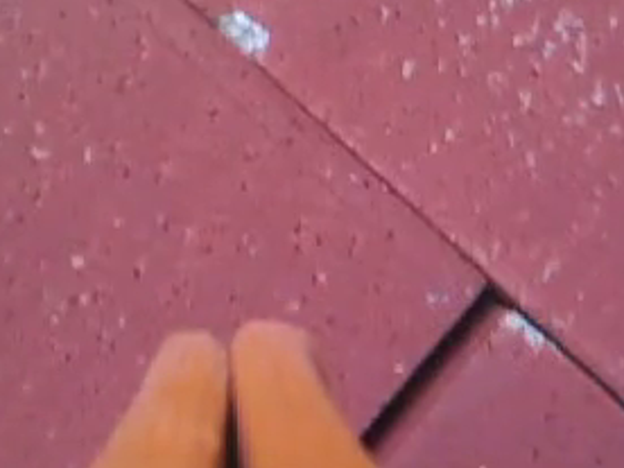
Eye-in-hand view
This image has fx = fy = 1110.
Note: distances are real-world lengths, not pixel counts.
Please estimate how far the spot at x=552, y=428 lies from the spot at x=32, y=120. Use a full sentence.
Answer:
Going straight from the spot at x=552, y=428 to the spot at x=32, y=120 covers 13.4 cm.
From where this photo was taken, how far away is the spot at x=100, y=265? Use a full sentence.
Answer:
Relative to the camera, the spot at x=100, y=265 sits at a depth of 23.1 cm.
Tell me which of the spot at x=32, y=120 and the spot at x=552, y=428 sits nearer to the lens. Use a full sentence.
Answer:
Comparing the spot at x=32, y=120 with the spot at x=552, y=428, the nearer to the camera is the spot at x=32, y=120.
12 cm — is the spot at x=111, y=256 closer than that to the camera? Return a boolean.
Answer:
false
Depth estimate for the spot at x=518, y=439, please. Use a full sentence.
Answer:
The camera is separated from the spot at x=518, y=439 by 25.9 cm.
What's the depth of the spot at x=437, y=62 in this frame? Use a full sentence.
Answer:
The camera sees the spot at x=437, y=62 at a depth of 24.8 cm.
